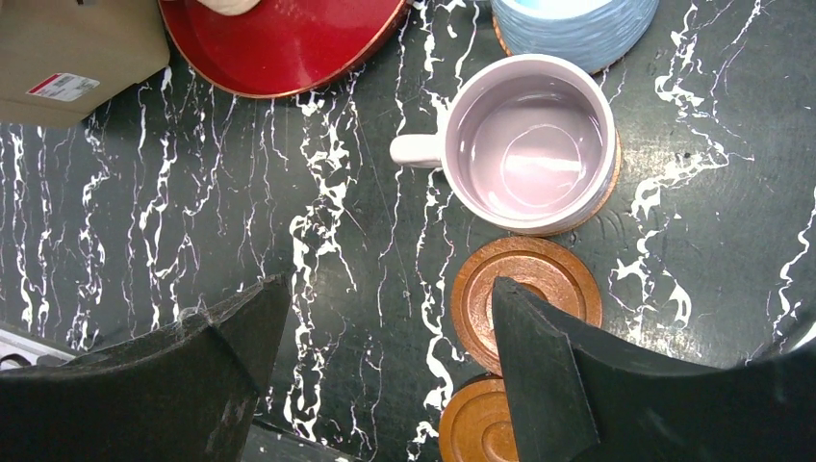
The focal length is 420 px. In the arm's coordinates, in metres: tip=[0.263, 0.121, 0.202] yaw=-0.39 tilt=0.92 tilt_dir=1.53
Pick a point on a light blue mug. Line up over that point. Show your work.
Light blue mug: at (585, 31)
Spot straight below the gripper: (494, 252)
Gap right in the picture ≈ 0.064 m
Gap up in the picture ≈ 0.125 m
Picture right, in the arm's axes = (cos(yaw), sin(yaw)) = (cos(-0.39), sin(-0.39)) = (0.925, -0.380)
Picture up, in the arm's axes = (-sin(yaw), cos(yaw)) = (0.380, 0.925)
Move = gap right × picture right + gap up × picture up = 0.064 × (0.925, -0.380) + 0.125 × (0.380, 0.925) = (0.107, 0.091) m
Target = tip + move = (0.263, 0.121) + (0.107, 0.091) = (0.370, 0.212) m
Length of the move = √(0.107² + 0.091²) = 0.140 m
Lined up before moving (within 0.02 m)? 0.140 ≥ 0.02, so no
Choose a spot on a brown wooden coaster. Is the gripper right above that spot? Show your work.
Brown wooden coaster: at (531, 260)
Spot straight below the gripper: (494, 252)
Gap right in the picture ≈ 0.027 m
Gap up in the picture ≈ -0.005 m
Picture right, in the arm's axes = (cos(yaw), sin(yaw)) = (cos(-0.39), sin(-0.39)) = (0.925, -0.380)
Picture up, in the arm's axes = (-sin(yaw), cos(yaw)) = (0.380, 0.925)
Move = gap right × picture right + gap up × picture up = 0.027 × (0.925, -0.380) + (-0.005) × (0.380, 0.925) = (0.023, -0.015) m
Target = tip + move = (0.263, 0.121) + (0.023, -0.015) = (0.286, 0.106) m
Length of the move = √(0.023² + (-0.015)²) = 0.027 m
Lined up (within 0.02 m)? 0.027 ≥ 0.02, so no
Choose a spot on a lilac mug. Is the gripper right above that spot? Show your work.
Lilac mug: at (522, 148)
Spot straight below the gripper: (494, 252)
Gap right in the picture ≈ 0.020 m
Gap up in the picture ≈ 0.077 m
Picture right, in the arm's axes = (cos(yaw), sin(yaw)) = (cos(-0.39), sin(-0.39)) = (0.925, -0.380)
Picture up, in the arm's axes = (-sin(yaw), cos(yaw)) = (0.380, 0.925)
Move = gap right × picture right + gap up × picture up = 0.020 × (0.925, -0.380) + 0.077 × (0.380, 0.925) = (0.048, 0.064) m
Target = tip + move = (0.263, 0.121) + (0.048, 0.064) = (0.311, 0.185) m
Length of the move = √(0.048² + 0.064²) = 0.080 m
Lined up (within 0.02 m)? 0.080 ≥ 0.02, so no
